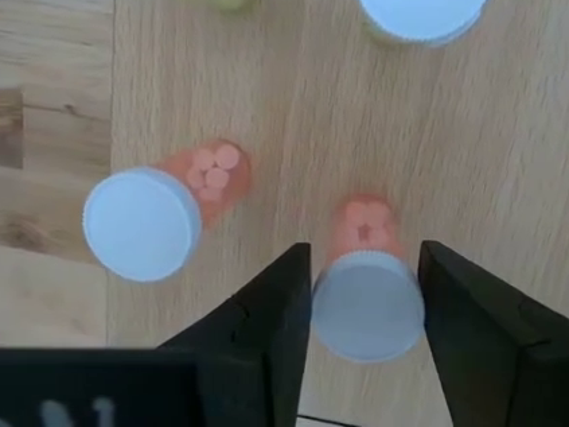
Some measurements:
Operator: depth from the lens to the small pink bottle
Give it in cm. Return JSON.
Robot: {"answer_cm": 10}
